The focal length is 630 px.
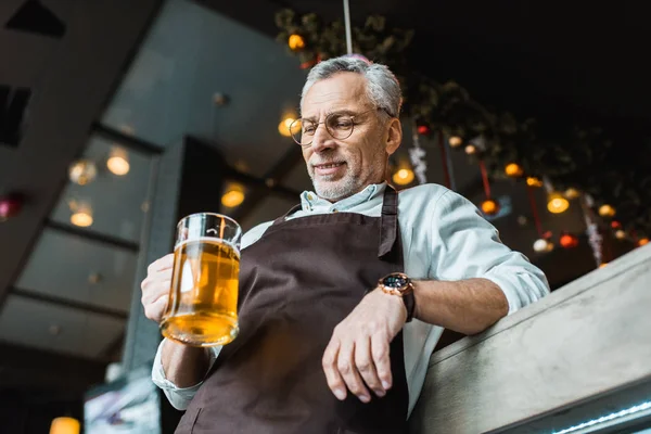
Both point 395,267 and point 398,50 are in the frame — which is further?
point 398,50

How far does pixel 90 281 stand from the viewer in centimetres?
657

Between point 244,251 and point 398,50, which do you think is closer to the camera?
point 244,251

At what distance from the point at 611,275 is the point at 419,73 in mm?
3065

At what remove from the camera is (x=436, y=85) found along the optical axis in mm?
3609

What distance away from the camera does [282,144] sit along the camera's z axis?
4.72m

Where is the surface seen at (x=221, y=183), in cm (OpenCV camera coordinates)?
(-80, -26, 486)

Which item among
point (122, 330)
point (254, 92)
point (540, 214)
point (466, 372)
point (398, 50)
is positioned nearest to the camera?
point (466, 372)

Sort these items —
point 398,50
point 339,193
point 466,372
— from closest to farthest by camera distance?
1. point 466,372
2. point 339,193
3. point 398,50

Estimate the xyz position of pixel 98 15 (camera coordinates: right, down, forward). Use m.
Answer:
(-1.32, -1.17, 3.62)

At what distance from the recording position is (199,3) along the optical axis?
359 cm

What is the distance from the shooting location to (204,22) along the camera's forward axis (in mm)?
3746

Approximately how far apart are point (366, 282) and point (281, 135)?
3.63 metres

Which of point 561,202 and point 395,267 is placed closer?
point 395,267

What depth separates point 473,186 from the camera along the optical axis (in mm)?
5195

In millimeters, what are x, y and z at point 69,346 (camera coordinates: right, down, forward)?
(-3336, 1693, 8164)

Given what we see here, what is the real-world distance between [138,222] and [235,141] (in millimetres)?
1472

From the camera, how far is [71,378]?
8.41 meters

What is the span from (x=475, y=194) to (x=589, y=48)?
1.79 m

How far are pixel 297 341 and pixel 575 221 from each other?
5286 millimetres

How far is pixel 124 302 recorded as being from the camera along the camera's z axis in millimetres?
7109

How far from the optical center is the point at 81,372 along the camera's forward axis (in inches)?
334

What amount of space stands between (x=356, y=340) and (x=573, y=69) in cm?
352
